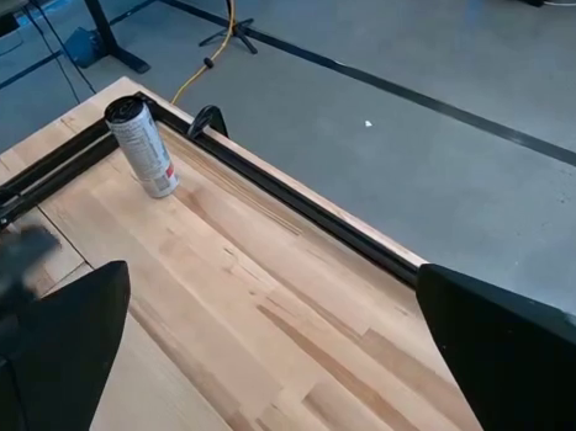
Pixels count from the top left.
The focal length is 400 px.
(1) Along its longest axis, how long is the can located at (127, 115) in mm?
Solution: 161 millimeters.
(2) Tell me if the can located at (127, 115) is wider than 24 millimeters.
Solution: Yes.
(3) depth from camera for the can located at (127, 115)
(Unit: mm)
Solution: 522 millimeters.
